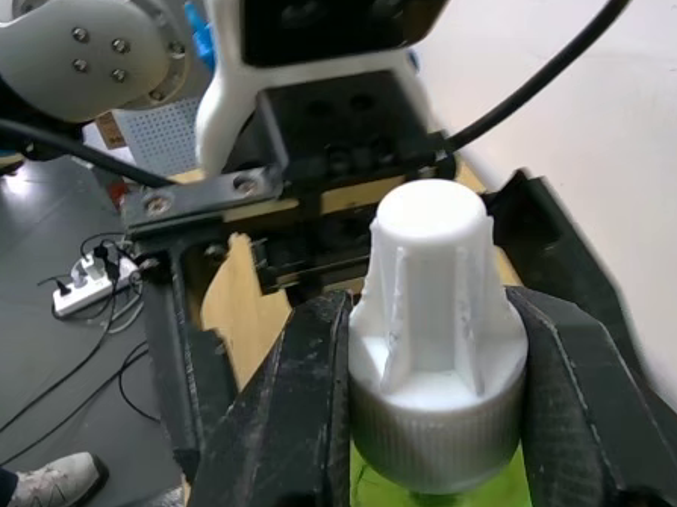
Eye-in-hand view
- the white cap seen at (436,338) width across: 2.4 centimetres.
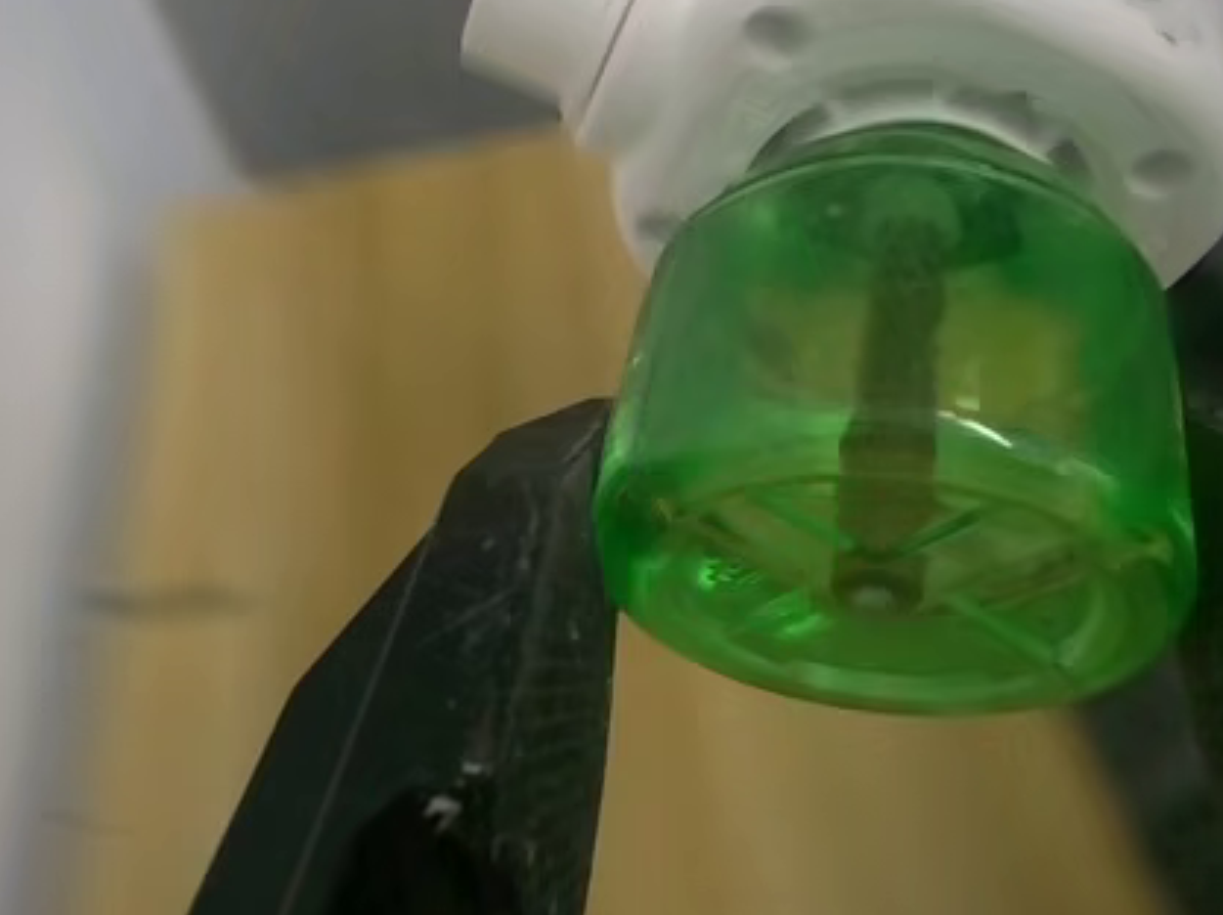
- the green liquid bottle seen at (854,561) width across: 3.9 centimetres.
